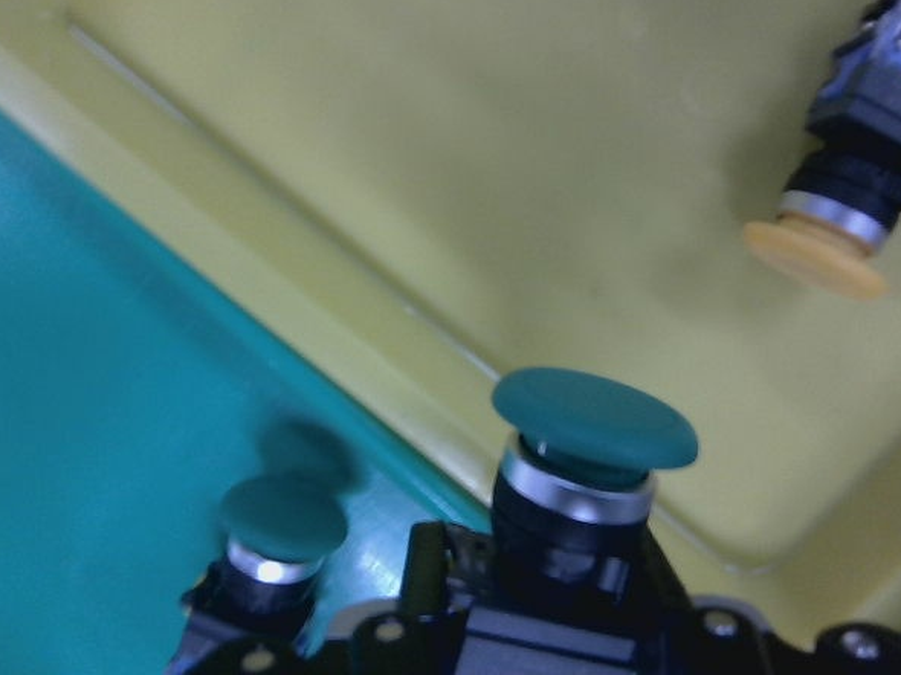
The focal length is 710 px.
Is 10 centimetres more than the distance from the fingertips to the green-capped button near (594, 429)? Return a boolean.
True

